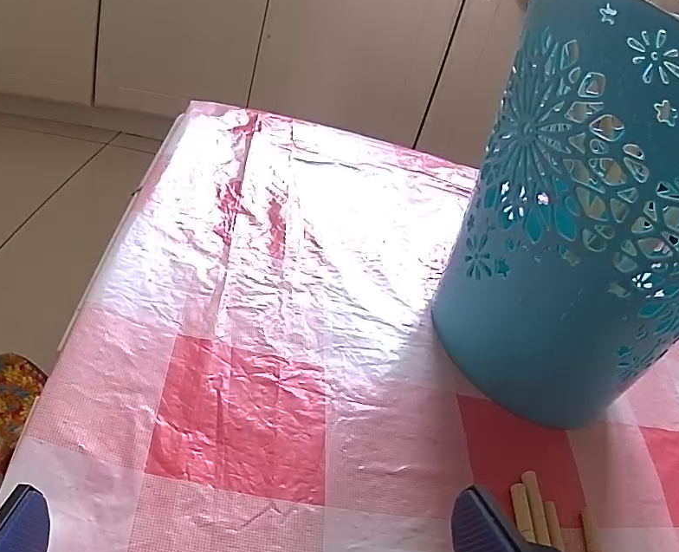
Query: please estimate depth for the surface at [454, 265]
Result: ~8.8 inches.
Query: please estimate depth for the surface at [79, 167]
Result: ~40.9 inches.
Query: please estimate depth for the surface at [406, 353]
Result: ~8.5 inches.
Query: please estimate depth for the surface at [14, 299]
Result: ~28.2 inches.
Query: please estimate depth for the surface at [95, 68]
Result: ~42.3 inches.
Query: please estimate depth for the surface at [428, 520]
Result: ~6.1 inches.
